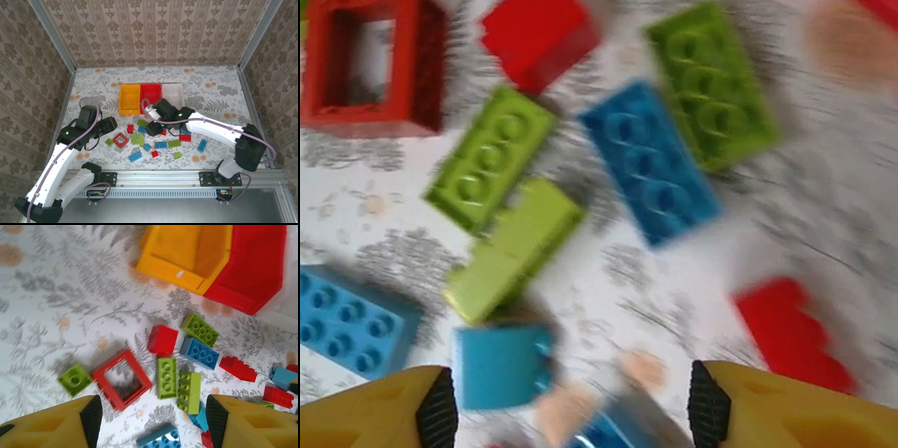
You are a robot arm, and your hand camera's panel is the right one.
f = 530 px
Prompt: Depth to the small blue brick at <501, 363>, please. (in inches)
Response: 8

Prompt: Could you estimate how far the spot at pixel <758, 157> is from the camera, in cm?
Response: 22

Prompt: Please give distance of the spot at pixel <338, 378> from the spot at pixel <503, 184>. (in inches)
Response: 5

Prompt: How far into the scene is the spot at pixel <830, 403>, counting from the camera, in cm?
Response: 8

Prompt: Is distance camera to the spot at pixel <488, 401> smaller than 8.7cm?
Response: No

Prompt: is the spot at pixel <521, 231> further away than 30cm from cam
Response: No

